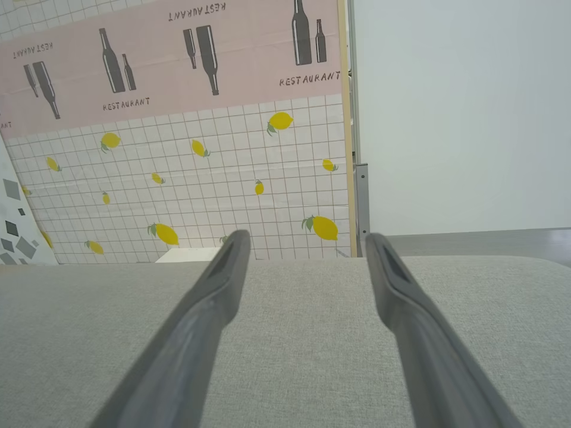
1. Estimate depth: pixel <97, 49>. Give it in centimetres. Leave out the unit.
91.7
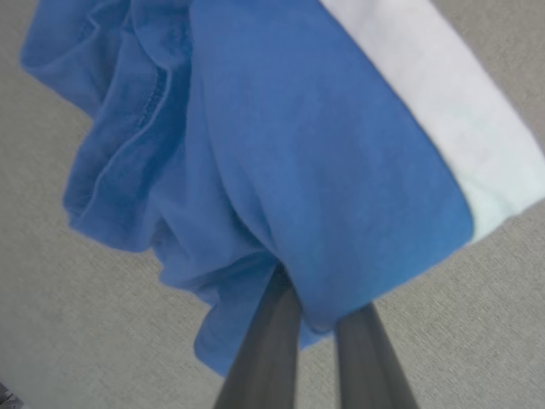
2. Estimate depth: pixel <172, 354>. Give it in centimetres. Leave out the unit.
17.3
